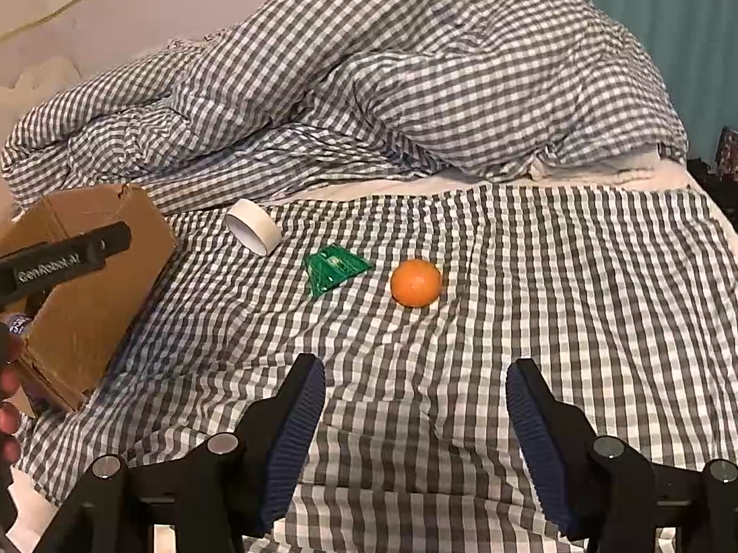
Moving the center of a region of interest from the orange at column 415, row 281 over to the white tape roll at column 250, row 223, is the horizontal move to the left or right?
left
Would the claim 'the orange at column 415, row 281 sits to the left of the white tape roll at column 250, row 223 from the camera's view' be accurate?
no
